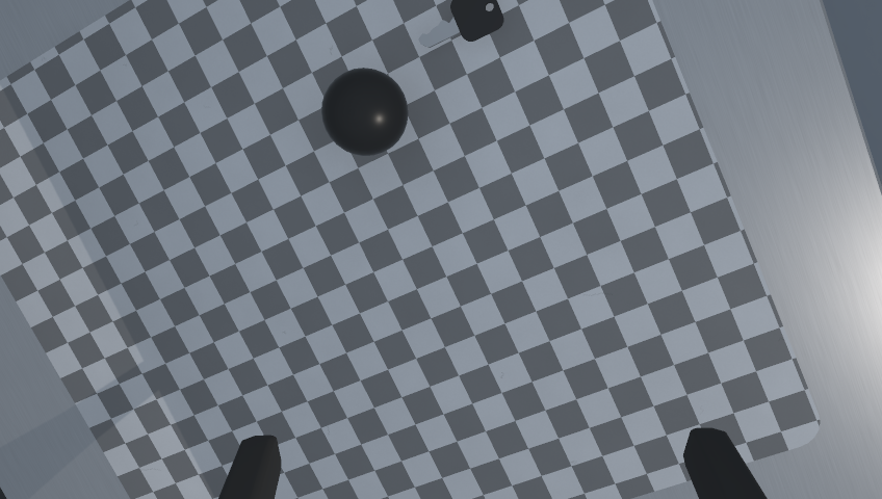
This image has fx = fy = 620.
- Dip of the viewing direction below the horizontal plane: 75°
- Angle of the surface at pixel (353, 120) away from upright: 81°
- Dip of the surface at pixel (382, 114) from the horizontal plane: 38°
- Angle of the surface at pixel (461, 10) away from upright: 90°
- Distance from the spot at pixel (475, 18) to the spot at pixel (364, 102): 3 inches
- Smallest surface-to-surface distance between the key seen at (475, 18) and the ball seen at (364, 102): 1 inch
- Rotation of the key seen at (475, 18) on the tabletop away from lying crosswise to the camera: 24°
